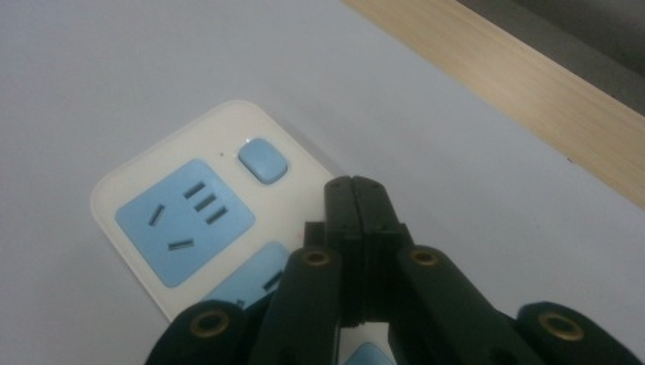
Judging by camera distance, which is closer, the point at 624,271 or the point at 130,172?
the point at 130,172

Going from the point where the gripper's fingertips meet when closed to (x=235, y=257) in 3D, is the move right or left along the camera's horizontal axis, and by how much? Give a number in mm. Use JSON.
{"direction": "left", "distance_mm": 37}

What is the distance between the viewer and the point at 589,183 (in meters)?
0.173

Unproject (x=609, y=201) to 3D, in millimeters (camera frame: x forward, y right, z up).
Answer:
(169, 148, -10)

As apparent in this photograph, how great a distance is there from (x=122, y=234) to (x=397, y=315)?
3.50 inches

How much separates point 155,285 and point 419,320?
80 mm

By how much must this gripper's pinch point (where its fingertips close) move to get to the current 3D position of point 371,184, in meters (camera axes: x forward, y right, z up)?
(-0.011, 0.006, 0.006)

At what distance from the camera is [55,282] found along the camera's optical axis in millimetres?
125

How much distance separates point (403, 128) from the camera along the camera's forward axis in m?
0.174

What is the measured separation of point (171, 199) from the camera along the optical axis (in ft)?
0.370

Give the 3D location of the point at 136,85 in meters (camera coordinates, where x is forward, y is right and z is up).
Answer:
(0.167, -0.094, 0.049)

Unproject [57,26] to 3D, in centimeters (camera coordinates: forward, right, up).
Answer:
(17.7, -14.3, 8.4)

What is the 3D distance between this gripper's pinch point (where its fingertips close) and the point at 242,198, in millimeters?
37

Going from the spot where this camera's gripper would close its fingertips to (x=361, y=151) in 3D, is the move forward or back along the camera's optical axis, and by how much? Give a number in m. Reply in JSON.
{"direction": "forward", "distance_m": 0.053}

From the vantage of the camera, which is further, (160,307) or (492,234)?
(492,234)

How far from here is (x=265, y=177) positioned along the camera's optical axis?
0.392 ft

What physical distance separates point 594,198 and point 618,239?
0.072 feet

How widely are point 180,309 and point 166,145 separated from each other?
0.194 feet

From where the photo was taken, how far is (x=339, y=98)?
7.01 inches

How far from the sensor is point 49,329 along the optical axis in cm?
11.8

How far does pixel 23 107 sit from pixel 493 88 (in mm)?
269

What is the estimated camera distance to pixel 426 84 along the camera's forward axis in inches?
7.46

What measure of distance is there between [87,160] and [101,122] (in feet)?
0.068

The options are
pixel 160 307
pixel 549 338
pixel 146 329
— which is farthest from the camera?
pixel 146 329

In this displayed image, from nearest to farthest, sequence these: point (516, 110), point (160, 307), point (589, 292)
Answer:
1. point (160, 307)
2. point (589, 292)
3. point (516, 110)

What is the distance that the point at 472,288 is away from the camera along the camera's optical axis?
61 millimetres

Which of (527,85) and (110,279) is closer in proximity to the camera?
(110,279)
